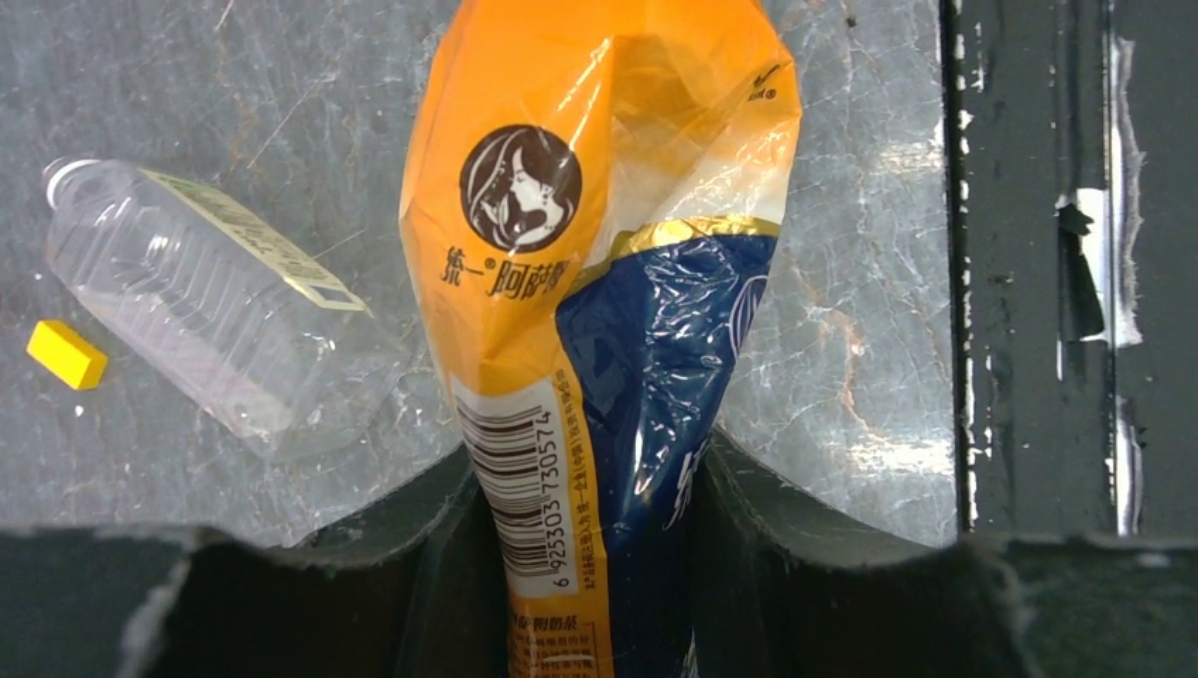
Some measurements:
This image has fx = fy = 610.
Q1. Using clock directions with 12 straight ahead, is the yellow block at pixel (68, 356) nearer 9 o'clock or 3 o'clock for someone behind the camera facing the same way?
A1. 9 o'clock

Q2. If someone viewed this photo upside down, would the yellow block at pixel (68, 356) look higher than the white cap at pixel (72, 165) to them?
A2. yes

